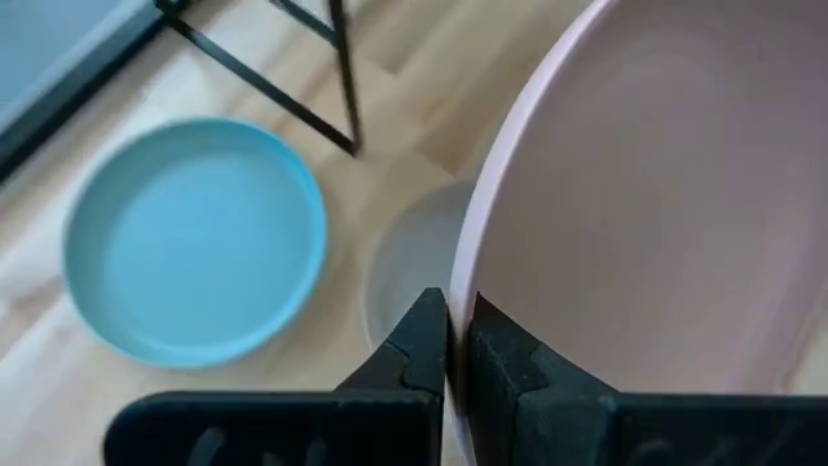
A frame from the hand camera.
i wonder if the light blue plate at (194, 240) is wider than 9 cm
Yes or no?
Yes
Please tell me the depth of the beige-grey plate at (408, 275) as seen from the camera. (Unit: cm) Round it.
33
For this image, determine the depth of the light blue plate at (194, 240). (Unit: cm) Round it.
32
